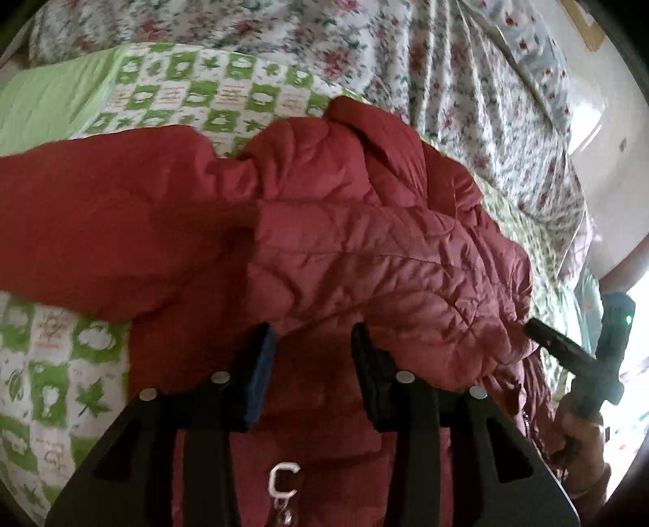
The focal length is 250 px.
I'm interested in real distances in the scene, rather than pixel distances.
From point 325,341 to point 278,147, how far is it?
0.478ft

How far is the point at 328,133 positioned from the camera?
0.207 m

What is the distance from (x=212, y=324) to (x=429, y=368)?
0.455 ft

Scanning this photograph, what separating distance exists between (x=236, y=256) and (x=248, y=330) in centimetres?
4.0

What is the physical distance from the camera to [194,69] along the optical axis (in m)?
0.222

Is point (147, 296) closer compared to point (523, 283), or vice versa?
point (147, 296)

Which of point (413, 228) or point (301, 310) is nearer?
point (301, 310)

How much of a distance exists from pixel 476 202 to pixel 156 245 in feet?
1.195

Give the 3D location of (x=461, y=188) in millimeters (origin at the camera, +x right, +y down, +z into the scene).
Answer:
(194, -100, 275)

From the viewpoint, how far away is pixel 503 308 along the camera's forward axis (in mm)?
234

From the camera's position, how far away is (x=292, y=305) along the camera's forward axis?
13.0 cm

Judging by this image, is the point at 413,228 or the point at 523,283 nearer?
the point at 413,228

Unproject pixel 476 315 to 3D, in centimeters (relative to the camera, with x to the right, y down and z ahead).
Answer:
(14.4, 4.4, 18.3)

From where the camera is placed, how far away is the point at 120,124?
0.627 ft

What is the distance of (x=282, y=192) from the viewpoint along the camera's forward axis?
0.163 metres

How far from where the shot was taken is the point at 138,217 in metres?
0.125

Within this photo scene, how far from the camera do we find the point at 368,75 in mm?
283

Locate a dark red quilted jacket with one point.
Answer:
[365,251]
